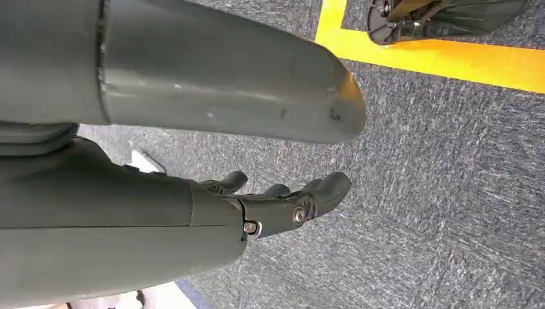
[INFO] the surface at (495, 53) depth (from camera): 43.0 cm
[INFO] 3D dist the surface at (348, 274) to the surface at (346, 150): 30.1 cm
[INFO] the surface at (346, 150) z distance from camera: 62.5 cm
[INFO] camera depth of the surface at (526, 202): 43.2 cm
